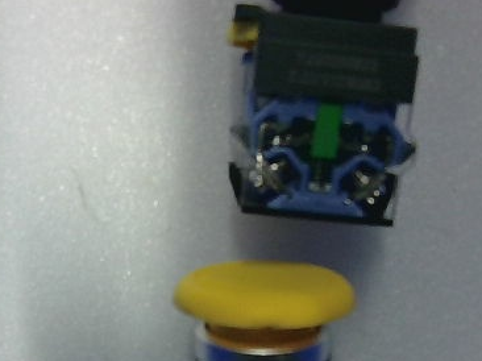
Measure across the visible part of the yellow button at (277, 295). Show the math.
Physical size ~ 4.0 cm
Edge pixels: (174, 295), (353, 295)
Size in pixels = 353 - 174 = 179 px
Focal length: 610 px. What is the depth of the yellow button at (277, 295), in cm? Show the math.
Distance = focal length * physical size / size in pixels = 610 * 4.0 / 179 = 13.6 cm
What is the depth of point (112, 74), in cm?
14.9
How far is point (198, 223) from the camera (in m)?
0.157
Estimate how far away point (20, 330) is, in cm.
16.0
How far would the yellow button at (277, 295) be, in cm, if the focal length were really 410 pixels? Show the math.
Distance = focal length * physical size / size in pixels = 410 * 4.0 / 179 = 9.2 cm
